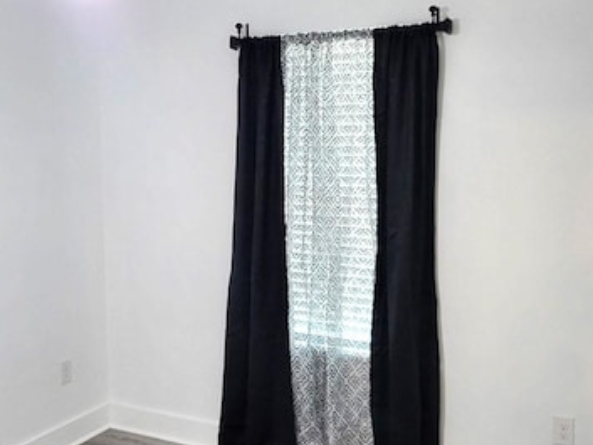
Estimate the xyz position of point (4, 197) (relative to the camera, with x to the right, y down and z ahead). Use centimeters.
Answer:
(-136, -12, 357)

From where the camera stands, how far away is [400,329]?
11.0 ft

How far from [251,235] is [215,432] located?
109cm

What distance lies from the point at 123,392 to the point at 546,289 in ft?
7.58

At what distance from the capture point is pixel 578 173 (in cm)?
315

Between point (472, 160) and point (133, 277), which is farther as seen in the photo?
point (133, 277)

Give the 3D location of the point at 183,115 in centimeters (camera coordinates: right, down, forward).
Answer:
(-57, -54, 391)

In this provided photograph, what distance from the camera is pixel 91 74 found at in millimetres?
4062

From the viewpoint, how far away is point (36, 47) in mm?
3705

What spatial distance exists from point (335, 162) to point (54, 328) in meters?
1.66

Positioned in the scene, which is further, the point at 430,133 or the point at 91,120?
the point at 91,120

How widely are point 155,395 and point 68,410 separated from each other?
1.52 feet

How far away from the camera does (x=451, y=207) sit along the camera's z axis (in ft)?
11.1

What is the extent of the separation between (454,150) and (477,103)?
212 mm

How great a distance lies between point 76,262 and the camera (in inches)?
159

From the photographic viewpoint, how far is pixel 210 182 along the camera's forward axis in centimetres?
389

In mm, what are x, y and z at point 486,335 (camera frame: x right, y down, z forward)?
(795, 474, 3368)

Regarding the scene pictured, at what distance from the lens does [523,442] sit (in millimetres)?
3351

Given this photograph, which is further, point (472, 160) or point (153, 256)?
point (153, 256)

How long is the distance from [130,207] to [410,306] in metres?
1.62

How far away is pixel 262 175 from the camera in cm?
362
